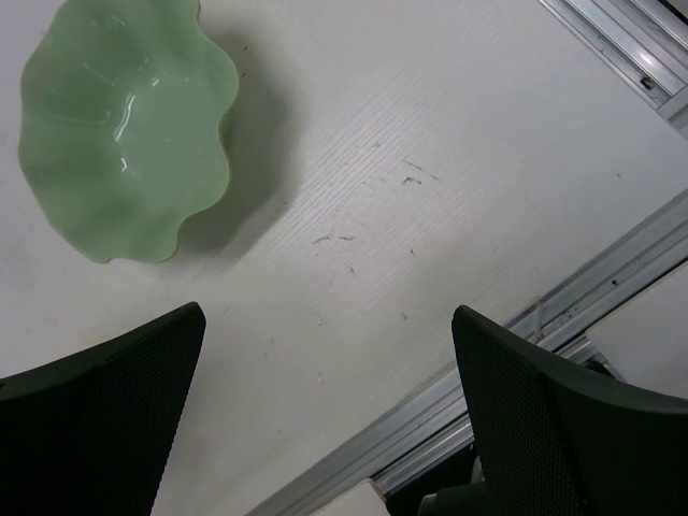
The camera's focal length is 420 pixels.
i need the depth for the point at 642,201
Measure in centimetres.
27.4
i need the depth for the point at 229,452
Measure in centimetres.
39.5
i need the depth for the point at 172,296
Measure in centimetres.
40.3
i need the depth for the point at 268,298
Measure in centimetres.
36.9
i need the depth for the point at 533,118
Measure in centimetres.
29.1
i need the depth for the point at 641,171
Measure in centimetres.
27.3
